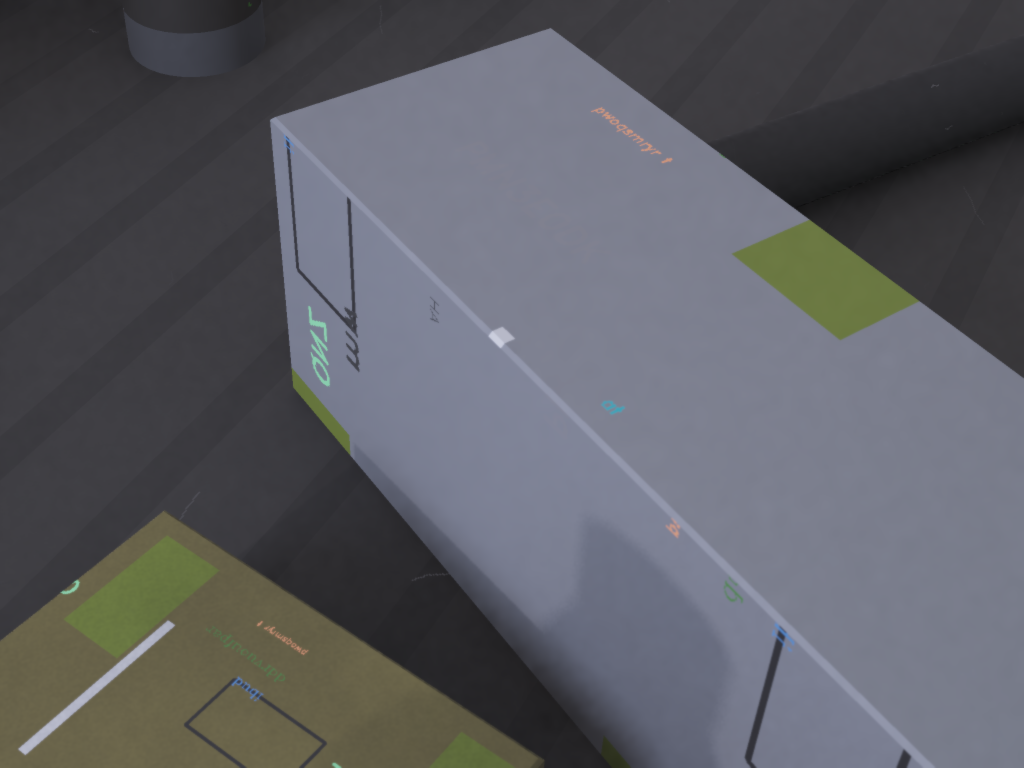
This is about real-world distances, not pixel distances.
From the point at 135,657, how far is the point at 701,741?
9.9cm

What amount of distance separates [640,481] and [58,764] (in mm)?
106

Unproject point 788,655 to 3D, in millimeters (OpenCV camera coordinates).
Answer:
(39, 39, 208)

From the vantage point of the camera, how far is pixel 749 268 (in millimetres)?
265

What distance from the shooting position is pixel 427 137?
292 mm

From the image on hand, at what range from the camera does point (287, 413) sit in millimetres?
342

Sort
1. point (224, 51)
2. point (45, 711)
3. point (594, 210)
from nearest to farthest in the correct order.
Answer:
point (45, 711) → point (594, 210) → point (224, 51)

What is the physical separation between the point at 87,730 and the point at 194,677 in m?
0.020

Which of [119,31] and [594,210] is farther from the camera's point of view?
[119,31]

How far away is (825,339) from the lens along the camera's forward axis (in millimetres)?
252

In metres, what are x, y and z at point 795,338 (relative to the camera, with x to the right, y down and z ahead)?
(0.049, -0.008, 0.252)

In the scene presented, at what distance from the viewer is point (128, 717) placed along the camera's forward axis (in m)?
0.246

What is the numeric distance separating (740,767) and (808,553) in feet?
0.132

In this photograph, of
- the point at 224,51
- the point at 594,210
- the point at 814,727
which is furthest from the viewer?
the point at 224,51

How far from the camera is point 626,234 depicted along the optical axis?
0.271 metres

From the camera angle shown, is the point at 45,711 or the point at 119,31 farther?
the point at 119,31

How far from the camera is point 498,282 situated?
260mm

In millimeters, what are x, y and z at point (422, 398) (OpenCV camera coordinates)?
(-17, 3, 284)

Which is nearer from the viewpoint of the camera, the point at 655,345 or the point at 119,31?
the point at 655,345

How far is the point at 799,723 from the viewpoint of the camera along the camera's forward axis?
0.213 meters

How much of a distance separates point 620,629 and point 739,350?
0.052 m

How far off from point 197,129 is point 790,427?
24.8 centimetres

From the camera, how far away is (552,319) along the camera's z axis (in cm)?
25.3
